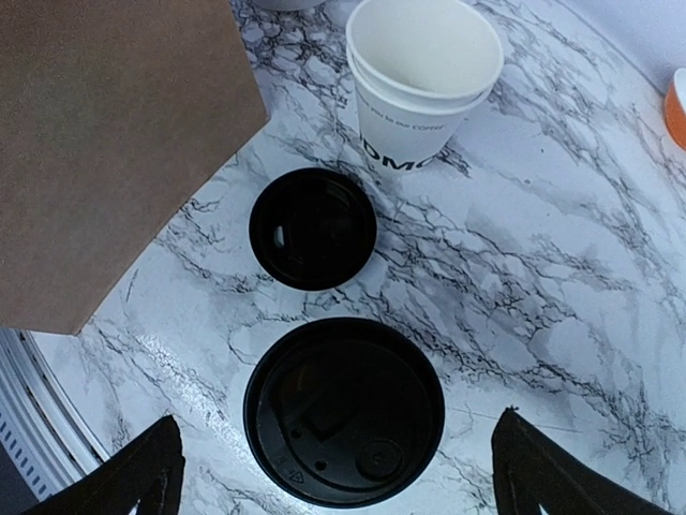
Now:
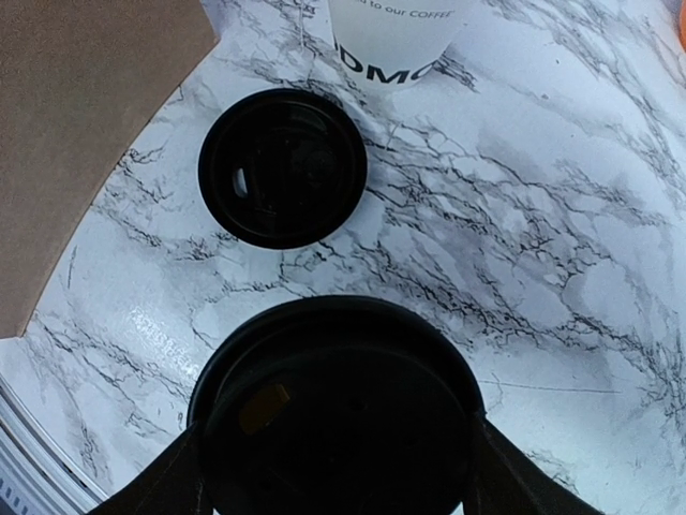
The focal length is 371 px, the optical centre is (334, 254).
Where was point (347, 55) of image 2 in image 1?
[369, 146]
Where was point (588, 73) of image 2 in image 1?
[570, 159]
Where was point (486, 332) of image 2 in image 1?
[461, 369]
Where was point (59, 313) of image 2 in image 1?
[115, 321]
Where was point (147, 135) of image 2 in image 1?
[207, 189]
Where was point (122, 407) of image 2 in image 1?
[159, 403]
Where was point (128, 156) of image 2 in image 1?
[189, 203]
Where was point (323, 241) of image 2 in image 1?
[338, 288]
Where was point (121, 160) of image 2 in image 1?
[184, 206]
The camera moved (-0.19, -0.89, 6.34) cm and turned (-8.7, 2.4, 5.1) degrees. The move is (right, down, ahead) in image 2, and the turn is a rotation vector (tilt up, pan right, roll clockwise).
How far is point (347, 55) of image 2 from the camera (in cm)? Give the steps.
Match in image 1: (369, 146)
Lens distortion: too large to triangulate
Depth by eye ≈ 18.7 cm
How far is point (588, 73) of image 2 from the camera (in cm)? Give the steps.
Match in image 1: (570, 159)
Lens distortion: too large to triangulate
Depth by eye ≈ 22.1 cm
